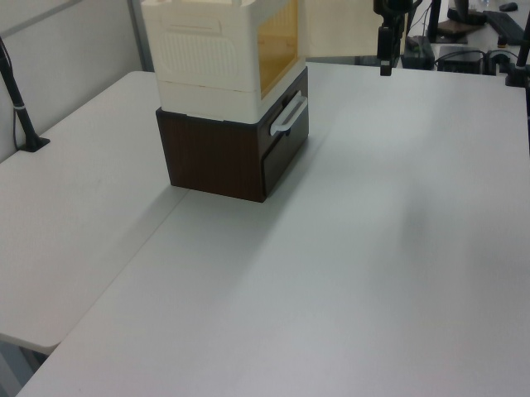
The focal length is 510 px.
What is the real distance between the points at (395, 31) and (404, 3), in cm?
5.7
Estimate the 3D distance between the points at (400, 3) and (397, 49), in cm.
14.4
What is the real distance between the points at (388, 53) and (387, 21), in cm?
6.0
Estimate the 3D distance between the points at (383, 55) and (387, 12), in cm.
7.8
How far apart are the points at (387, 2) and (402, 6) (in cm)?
2.7
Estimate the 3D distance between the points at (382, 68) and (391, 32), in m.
0.08
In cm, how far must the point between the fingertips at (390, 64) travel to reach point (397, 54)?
4.4
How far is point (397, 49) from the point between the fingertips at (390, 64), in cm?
4.6
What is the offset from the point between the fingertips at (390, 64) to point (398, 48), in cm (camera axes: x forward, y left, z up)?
1.7, -2.2, 3.8
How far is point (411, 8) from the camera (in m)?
0.96
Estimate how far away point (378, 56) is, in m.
0.97
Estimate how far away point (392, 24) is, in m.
0.96
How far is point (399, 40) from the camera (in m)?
1.06
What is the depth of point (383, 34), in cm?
95.1
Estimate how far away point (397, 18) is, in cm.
98.6
